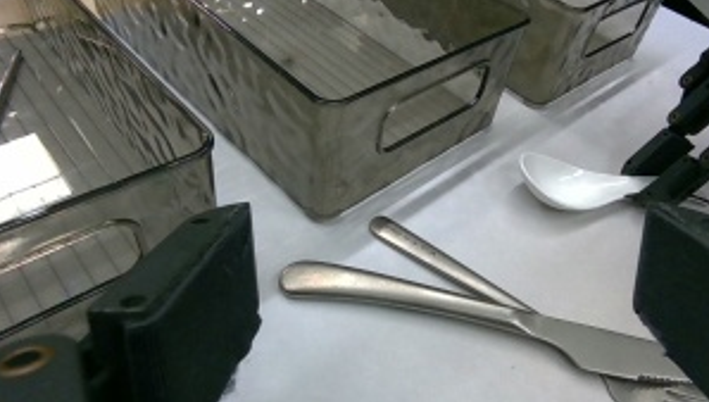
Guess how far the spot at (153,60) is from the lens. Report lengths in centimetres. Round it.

34

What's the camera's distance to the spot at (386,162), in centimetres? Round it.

27

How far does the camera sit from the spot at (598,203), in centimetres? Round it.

29

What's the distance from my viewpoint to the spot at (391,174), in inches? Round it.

11

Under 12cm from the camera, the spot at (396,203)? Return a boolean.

False

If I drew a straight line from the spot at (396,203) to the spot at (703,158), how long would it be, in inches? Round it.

7

